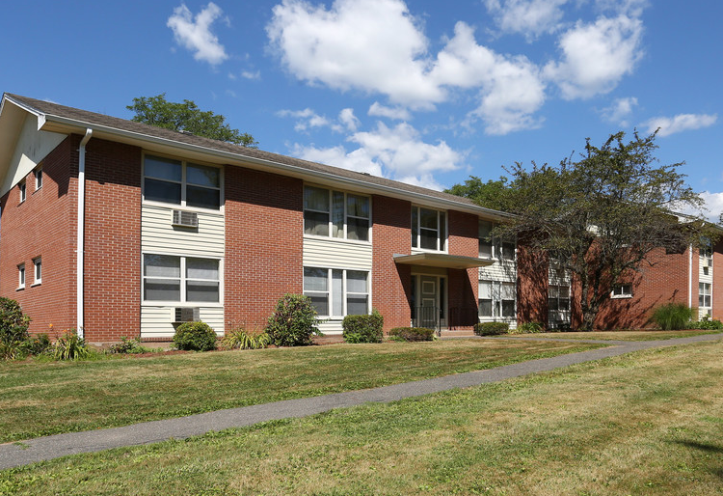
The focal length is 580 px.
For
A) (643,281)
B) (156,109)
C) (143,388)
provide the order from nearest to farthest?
1. (143,388)
2. (643,281)
3. (156,109)

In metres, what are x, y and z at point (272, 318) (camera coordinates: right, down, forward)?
(-2.57, 2.06, 17.10)

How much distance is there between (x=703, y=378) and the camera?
28.4 feet

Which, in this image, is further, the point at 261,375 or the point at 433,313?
the point at 433,313

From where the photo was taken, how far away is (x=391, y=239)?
21.7m

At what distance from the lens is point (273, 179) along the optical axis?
1846 centimetres

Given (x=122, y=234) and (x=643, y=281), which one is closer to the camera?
(x=122, y=234)

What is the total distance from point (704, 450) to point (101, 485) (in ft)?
16.1

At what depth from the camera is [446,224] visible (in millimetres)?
23878

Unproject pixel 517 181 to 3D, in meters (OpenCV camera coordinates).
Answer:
(7.05, -2.98, 26.00)

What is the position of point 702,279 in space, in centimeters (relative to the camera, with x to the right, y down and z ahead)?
(1873, 173, 3114)

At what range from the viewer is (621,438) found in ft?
17.5

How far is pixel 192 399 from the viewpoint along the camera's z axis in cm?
821

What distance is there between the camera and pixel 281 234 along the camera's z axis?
728 inches

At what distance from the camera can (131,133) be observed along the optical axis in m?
15.0

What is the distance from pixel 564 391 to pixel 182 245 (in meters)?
11.9

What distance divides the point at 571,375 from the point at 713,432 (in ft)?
12.2

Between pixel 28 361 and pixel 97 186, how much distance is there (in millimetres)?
4540

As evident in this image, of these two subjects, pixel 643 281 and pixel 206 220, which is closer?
pixel 206 220

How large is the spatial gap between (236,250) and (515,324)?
47.1 feet

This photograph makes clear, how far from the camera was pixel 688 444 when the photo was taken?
16.7 feet

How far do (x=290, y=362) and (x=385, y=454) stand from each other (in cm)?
763

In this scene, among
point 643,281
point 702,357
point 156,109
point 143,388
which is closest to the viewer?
point 143,388
